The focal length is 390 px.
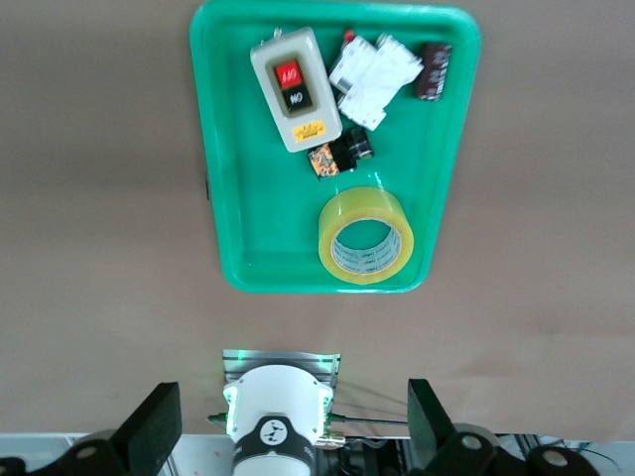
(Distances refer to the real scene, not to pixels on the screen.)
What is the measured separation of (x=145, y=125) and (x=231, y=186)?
0.109 m

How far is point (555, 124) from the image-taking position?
16.48 inches

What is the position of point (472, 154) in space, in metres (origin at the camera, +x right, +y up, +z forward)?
(0.173, 0.101, 0.437)

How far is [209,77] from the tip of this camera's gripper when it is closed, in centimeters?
30.8

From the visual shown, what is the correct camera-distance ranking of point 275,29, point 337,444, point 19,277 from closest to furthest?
point 275,29, point 19,277, point 337,444

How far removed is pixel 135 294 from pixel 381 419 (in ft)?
1.688

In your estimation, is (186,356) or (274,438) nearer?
(274,438)

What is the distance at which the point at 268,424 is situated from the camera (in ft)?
1.849

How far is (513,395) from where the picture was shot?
0.716 metres

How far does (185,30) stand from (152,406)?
0.347 m

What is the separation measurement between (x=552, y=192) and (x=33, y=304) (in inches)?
28.26

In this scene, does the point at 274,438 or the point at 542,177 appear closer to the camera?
the point at 542,177

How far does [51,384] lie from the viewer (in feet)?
2.159

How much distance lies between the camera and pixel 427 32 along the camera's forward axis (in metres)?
0.352

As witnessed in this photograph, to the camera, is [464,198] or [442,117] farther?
[464,198]

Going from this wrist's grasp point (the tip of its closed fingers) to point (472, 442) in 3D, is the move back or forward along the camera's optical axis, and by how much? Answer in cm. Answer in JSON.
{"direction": "back", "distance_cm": 6.2}

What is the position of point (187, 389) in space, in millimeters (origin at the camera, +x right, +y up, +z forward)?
(-237, -260, 677)

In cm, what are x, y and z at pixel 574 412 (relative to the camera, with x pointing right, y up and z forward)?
(50.5, -33.7, 75.6)

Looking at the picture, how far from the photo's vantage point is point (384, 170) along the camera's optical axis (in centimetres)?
44.3

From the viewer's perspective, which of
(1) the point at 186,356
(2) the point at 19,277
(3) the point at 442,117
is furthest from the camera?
(1) the point at 186,356

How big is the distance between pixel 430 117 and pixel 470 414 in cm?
60.9

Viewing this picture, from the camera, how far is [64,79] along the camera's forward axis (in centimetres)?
37.7

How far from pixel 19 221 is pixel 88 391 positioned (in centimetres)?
35.6

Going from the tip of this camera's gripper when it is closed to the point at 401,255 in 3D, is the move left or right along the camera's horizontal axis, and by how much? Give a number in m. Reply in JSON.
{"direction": "right", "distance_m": 0.106}

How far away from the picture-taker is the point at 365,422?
755 millimetres

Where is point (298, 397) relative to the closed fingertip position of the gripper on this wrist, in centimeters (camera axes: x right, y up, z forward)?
(-2.6, -18.6, 45.0)

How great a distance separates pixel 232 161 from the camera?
1.391ft
